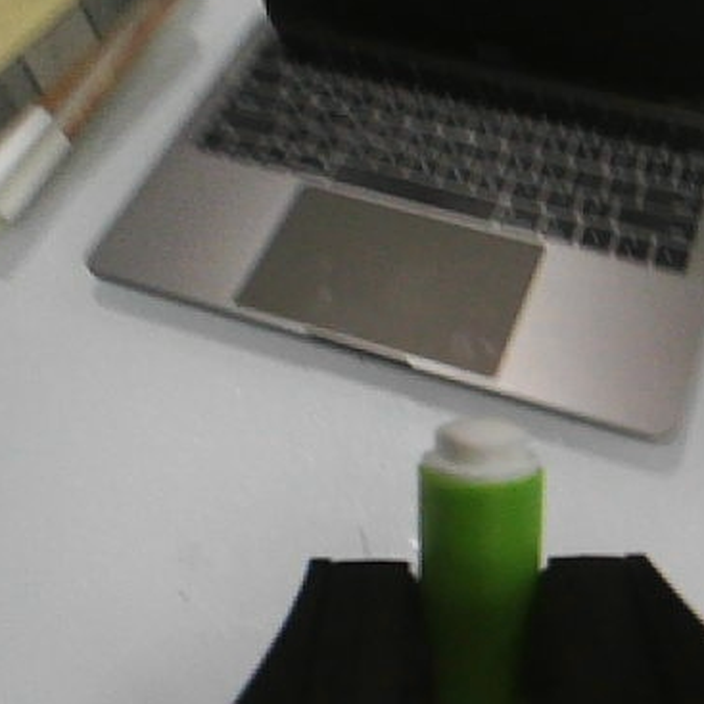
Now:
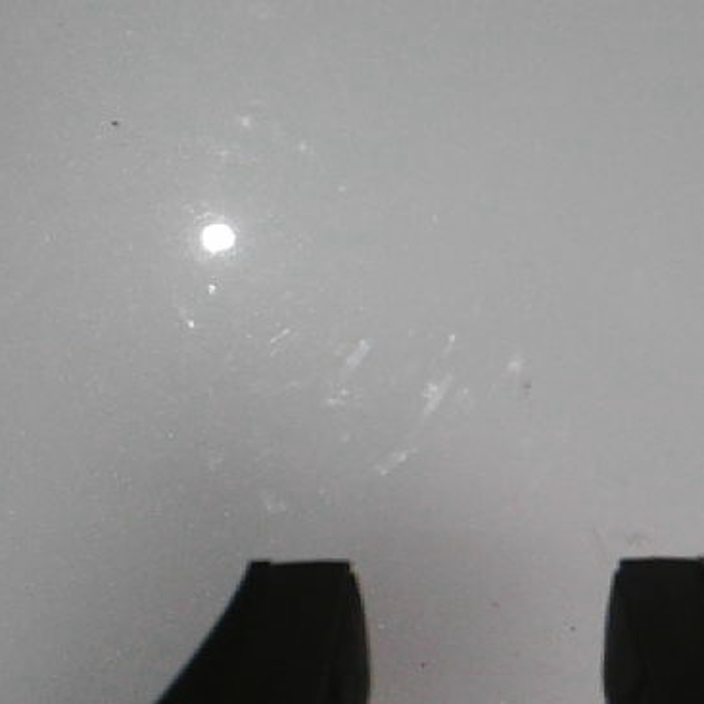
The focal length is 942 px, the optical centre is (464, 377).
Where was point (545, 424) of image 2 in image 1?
out of view
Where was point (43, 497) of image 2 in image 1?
out of view
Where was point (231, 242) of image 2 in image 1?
out of view
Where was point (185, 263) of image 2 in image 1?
out of view
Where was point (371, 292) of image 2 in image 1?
out of view
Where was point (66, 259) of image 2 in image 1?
out of view
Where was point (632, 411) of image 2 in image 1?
out of view
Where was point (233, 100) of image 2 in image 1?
out of view
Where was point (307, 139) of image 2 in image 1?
out of view
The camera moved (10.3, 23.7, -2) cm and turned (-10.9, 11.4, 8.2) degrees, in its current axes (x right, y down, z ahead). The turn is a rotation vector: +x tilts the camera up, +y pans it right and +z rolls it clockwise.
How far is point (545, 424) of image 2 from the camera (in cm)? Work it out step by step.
Match in image 1: out of view, so can't triangulate
Depth ≈ 31.9 cm
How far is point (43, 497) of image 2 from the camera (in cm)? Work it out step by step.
Match in image 1: out of view, so can't triangulate
Depth ≈ 29.7 cm
